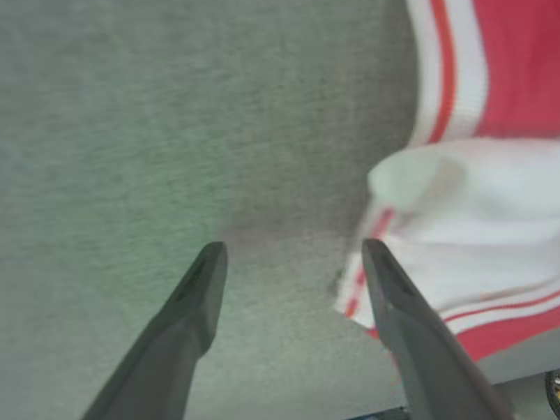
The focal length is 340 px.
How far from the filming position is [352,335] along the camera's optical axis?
0.458ft

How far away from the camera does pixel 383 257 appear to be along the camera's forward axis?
0.092m

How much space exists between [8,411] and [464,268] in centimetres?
19.8

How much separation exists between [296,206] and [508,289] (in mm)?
84

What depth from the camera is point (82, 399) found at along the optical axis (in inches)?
5.77

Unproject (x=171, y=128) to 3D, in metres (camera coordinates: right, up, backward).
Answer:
(-0.029, 0.022, -0.093)

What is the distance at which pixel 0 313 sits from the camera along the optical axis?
120 millimetres

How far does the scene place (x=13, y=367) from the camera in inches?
5.24

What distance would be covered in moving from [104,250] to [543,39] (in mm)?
138

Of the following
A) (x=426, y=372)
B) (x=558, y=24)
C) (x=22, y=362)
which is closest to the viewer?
(x=426, y=372)

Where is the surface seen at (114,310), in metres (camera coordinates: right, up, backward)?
(-0.058, -0.036, -0.122)

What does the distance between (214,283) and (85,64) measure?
6.3cm

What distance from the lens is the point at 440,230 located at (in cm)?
10.4

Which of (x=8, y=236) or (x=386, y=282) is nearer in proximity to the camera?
(x=386, y=282)

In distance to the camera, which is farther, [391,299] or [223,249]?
[223,249]

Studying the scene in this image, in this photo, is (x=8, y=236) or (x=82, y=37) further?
(x=8, y=236)

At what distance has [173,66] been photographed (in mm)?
86

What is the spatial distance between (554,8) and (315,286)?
10.6 centimetres

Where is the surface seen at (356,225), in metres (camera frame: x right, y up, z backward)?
(0.025, -0.005, -0.111)

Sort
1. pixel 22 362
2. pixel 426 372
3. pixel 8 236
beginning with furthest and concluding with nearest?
pixel 22 362 > pixel 8 236 > pixel 426 372

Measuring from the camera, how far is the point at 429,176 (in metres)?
0.095

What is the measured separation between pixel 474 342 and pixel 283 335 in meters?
0.081

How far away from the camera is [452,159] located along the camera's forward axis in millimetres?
91
